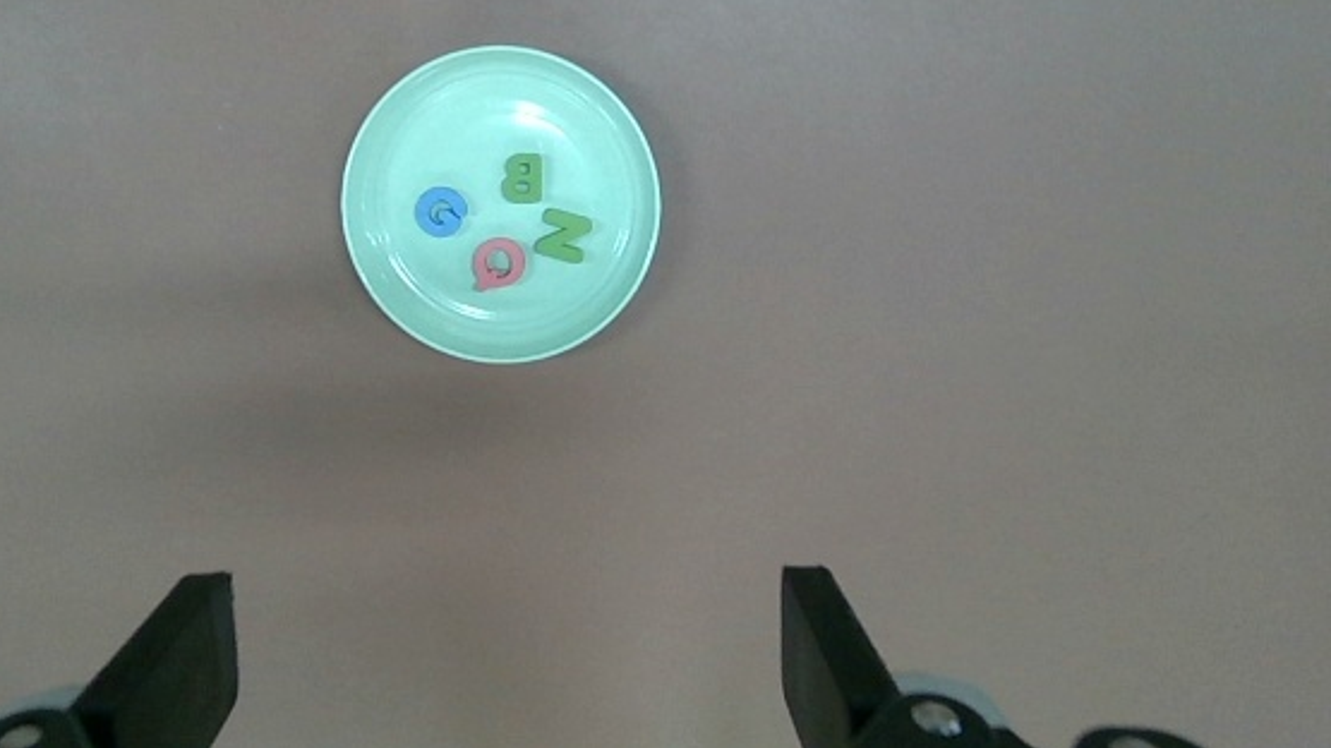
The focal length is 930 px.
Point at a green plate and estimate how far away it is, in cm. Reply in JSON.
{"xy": [502, 183], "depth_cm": 59.6}
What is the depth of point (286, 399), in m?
0.624
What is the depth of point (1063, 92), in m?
0.583
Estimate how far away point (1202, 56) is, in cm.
57.8
